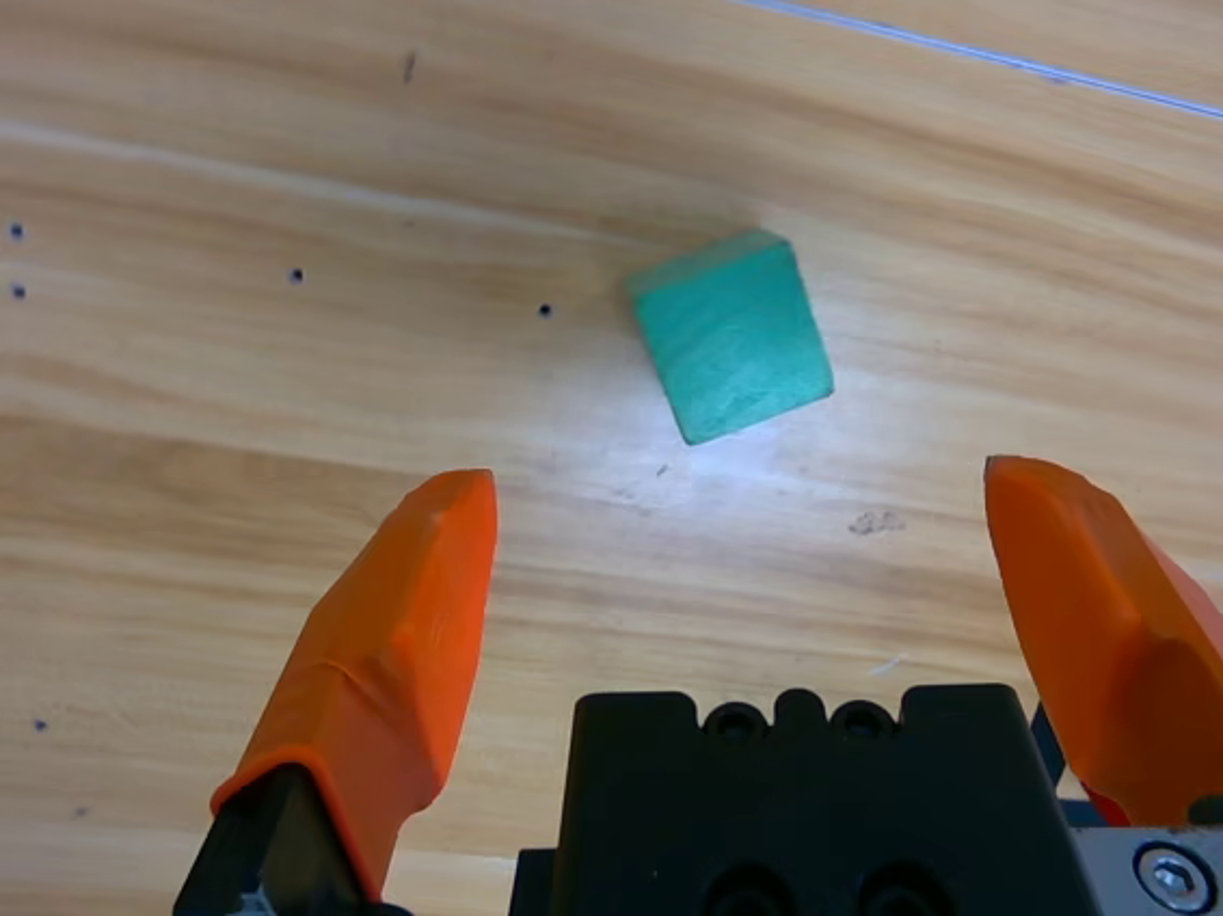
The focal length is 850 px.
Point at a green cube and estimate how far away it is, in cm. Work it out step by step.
Position in the image: (722, 312)
Opposite edges: (656, 363), (810, 306)
Size in pixels = sqrt((810 - 656)^2 + (363 - 306)^2) = 164 px
True size: about 3.9 cm
Distance = focal length * true size / size in pixels = 850 * 3.9 / 164 = 20.2 cm
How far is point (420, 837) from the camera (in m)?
0.292
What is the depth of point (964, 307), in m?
0.252
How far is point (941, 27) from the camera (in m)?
0.226
